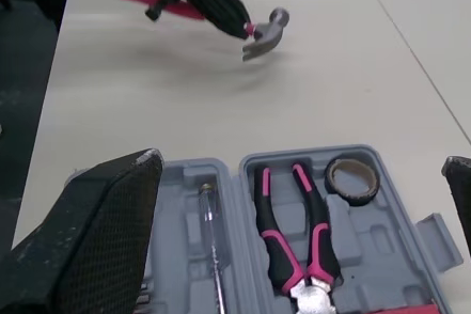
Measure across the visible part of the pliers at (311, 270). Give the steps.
Real span: about 4.8 cm
Endpoints: (270, 280), (339, 265)
Span in pixels = sqrt((339 - 270)^2 + (280 - 265)^2) = 71 px
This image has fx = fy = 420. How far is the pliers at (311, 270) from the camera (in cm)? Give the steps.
Distance from the camera = focal length * real span / span in pixels = 420 * 4.8 / 71 = 28.4 cm
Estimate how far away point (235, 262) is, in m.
0.28
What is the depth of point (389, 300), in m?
0.27
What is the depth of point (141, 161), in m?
0.09
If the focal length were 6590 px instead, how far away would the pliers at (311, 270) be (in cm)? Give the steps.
Distance from the camera = focal length * real span / span in pixels = 6590 * 4.8 / 71 = 445.5 cm
